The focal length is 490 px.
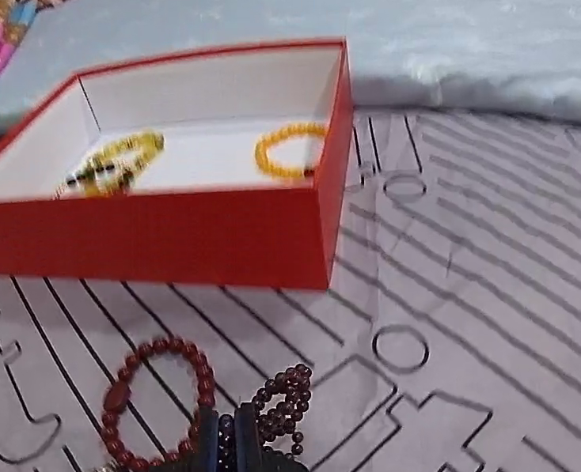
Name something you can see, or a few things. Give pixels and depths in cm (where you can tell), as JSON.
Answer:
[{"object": "bed", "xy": [541, 402], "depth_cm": 18.5}, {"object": "dark bead string", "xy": [282, 402]}, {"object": "red box", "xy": [162, 237], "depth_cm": 23.7}]

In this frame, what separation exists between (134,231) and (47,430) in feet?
0.358

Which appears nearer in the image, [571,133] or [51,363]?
[51,363]

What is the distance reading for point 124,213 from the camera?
229mm

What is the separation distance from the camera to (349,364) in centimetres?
21.4

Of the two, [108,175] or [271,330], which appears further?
[108,175]

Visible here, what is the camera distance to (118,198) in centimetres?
22.2

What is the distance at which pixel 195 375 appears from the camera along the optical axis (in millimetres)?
218

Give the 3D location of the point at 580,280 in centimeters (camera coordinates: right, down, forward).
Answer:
(15.7, 1.8, 23.0)

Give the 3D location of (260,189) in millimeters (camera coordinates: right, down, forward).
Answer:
(-12, -20, 208)

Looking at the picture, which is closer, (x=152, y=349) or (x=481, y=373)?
(x=481, y=373)

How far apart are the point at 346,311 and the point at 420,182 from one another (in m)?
0.113

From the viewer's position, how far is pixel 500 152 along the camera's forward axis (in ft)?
1.051

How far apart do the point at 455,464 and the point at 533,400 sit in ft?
0.155

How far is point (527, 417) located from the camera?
0.595 ft

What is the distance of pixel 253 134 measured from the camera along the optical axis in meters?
0.372

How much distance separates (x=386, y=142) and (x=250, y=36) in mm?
195

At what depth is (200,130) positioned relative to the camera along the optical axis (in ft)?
1.275
